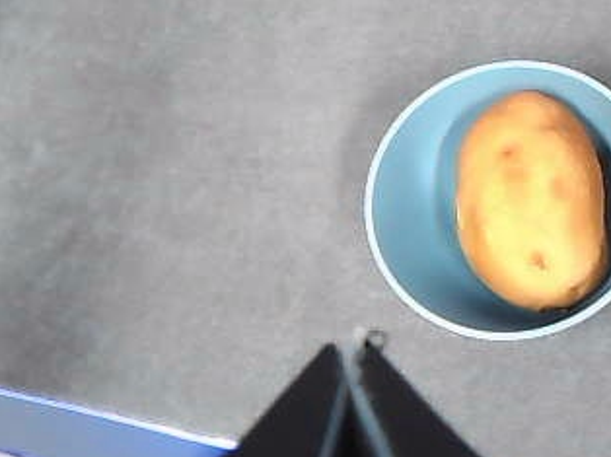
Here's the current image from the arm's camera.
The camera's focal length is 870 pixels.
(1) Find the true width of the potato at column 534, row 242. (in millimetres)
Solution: 60
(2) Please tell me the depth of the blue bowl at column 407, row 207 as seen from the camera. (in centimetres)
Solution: 39.7
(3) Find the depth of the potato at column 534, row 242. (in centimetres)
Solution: 35.0
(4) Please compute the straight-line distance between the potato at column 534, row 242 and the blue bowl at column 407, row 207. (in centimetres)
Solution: 6.8
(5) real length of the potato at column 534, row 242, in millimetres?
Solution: 90
